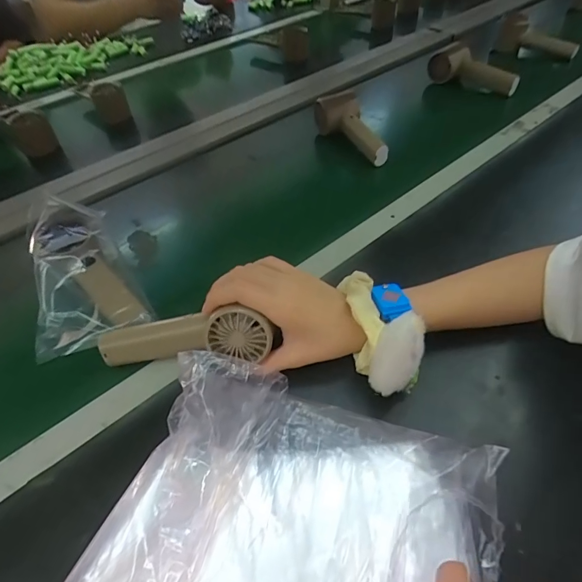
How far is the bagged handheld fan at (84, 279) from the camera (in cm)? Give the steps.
Edges: (50, 195), (50, 360)
Physical size: about 16.8 cm
Size in the image = 360 - 195 = 165 px
Focal length: about 400 px
Depth = focal length * physical size / size in the image = 400 * 16.8 / 165 = 40.7 cm
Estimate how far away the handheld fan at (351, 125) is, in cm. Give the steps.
Edges: (332, 94), (376, 167)
Physical size: about 12.5 cm
Size in the image = sqrt((376 - 332)^2 + (167 - 94)^2) = 85 px
Depth = focal length * physical size / size in the image = 400 * 12.5 / 85 = 58.8 cm
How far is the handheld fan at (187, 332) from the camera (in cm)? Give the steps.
Edges: (98, 338), (275, 333)
Physical size: about 15.0 cm
Size in the image = sqrt((275 - 98)^2 + (338 - 333)^2) = 177 px
Depth = focal length * physical size / size in the image = 400 * 15.0 / 177 = 33.9 cm
